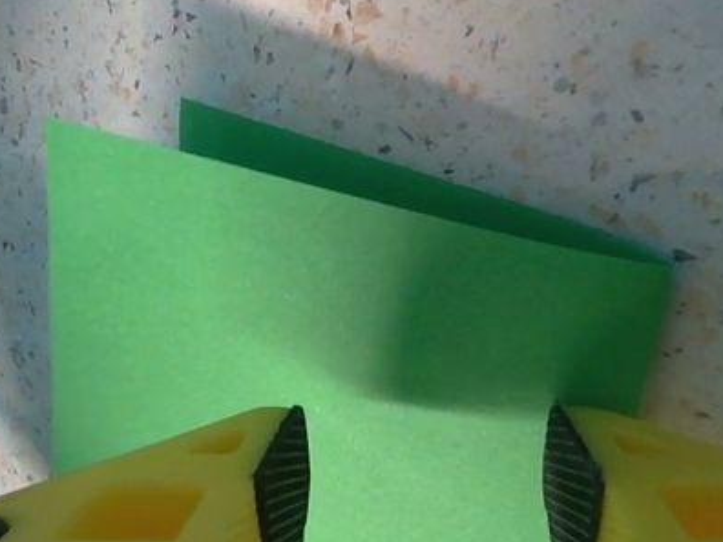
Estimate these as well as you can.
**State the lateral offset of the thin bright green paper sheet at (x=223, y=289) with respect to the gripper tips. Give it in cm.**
left: 3.5

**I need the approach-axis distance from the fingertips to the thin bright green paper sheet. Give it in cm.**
3.5

